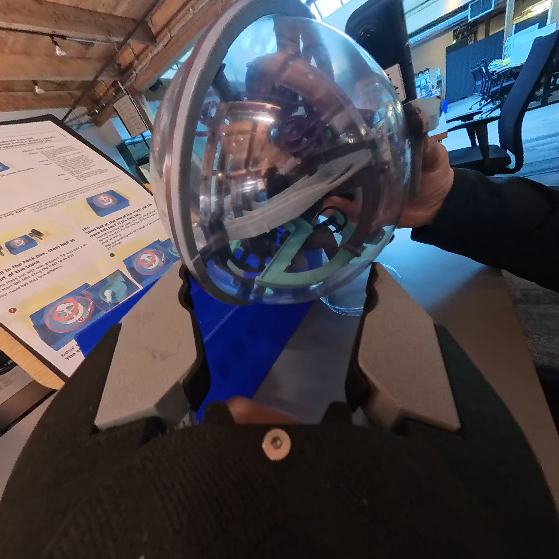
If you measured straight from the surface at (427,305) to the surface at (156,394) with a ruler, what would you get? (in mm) about 292 mm
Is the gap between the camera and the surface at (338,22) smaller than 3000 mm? no
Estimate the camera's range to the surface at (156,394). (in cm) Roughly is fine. about 6 cm
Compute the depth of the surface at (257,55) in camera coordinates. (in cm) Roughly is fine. about 9 cm
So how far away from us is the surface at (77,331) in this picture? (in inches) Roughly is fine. about 12 in
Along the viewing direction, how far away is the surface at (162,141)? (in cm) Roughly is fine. about 9 cm
